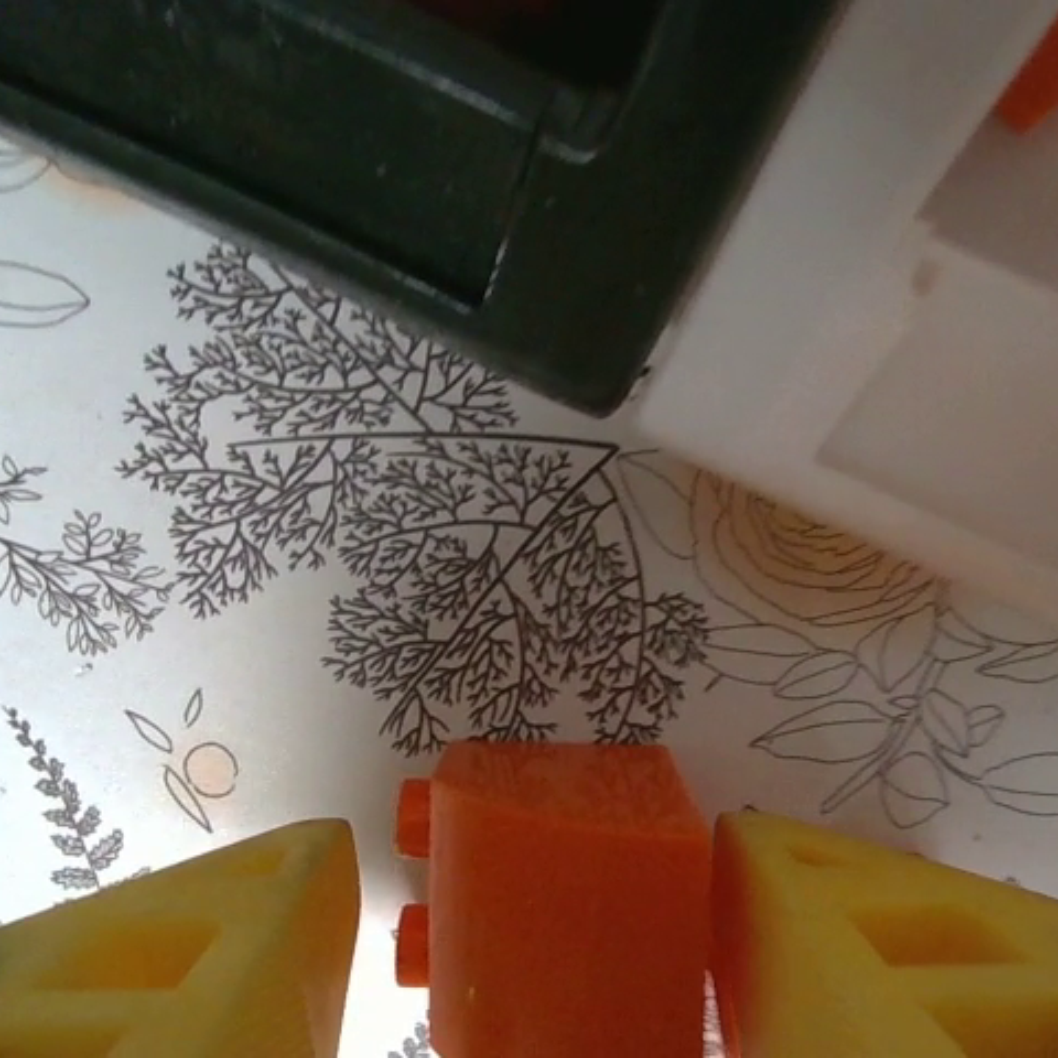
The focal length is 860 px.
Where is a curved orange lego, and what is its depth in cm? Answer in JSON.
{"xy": [558, 942], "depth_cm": 8.5}
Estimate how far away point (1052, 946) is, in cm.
6.3
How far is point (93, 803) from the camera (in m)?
0.114
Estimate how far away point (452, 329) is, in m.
0.078
